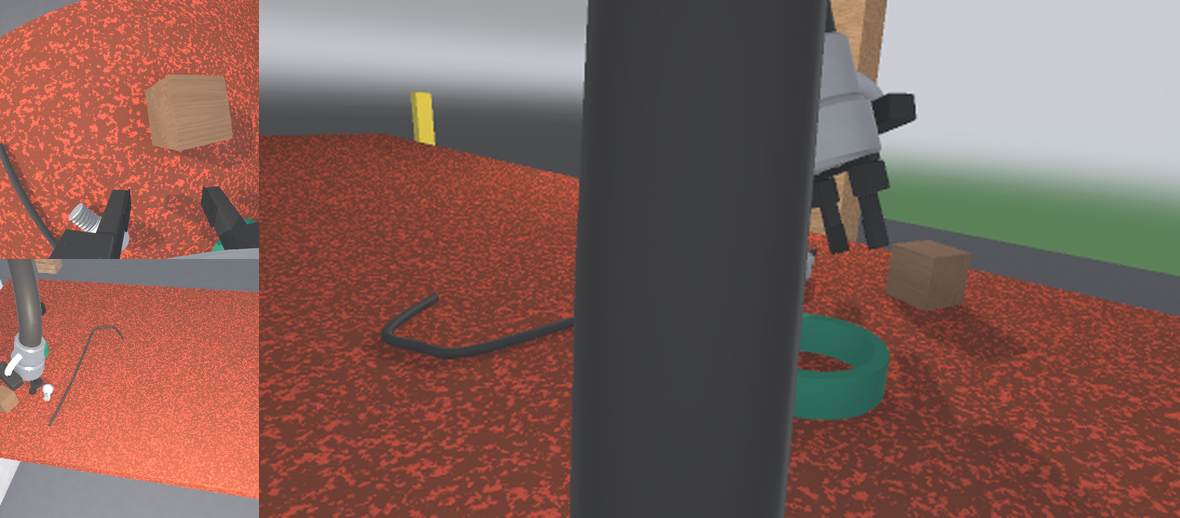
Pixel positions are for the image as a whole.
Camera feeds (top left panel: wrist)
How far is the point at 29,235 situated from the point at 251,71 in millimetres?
299

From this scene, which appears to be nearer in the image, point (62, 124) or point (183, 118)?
point (183, 118)

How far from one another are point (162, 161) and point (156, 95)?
58mm

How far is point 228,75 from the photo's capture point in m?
0.17

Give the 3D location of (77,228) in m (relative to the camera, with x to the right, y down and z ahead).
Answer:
(-0.046, 0.082, 0.128)

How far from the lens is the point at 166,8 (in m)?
0.15

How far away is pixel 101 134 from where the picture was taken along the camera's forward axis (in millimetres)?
135

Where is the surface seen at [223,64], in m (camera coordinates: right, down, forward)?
(0.101, -0.073, 0.164)

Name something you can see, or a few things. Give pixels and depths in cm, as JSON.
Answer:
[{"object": "cube", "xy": [188, 111], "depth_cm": 10.1}]

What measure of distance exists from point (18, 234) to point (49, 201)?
0.05m

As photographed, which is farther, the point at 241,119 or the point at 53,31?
the point at 241,119

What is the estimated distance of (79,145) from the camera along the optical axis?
13.0 centimetres

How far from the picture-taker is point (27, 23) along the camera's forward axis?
119 millimetres

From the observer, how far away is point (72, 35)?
129 millimetres

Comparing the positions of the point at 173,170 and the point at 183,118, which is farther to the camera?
the point at 173,170

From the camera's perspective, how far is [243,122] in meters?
0.17

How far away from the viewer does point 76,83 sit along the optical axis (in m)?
0.13

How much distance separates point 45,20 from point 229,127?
17.4 centimetres
